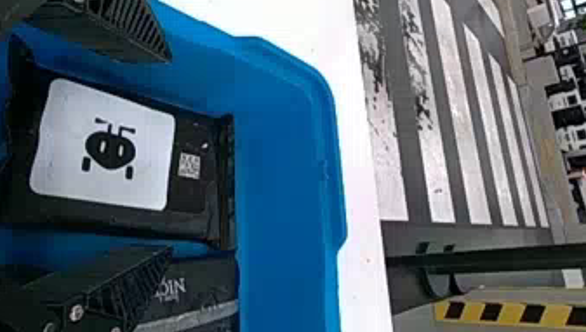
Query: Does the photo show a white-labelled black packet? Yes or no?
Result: yes
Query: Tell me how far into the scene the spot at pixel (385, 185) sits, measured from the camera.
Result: 79.1 in
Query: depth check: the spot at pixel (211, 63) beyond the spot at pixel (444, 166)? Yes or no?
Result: no
